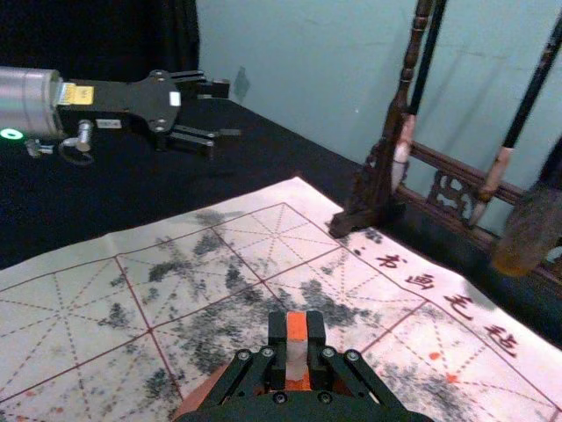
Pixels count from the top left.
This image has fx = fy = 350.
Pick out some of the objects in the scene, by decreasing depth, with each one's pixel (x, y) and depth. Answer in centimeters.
1. dark wooden brush stand: [371, 201], 36.5 cm
2. calligraphy brush: [405, 141], 30.7 cm
3. white calligraphy practice cloth: [124, 325], 25.6 cm
4. calligraphy brush: [493, 177], 24.7 cm
5. calligraphy brush: [533, 228], 21.5 cm

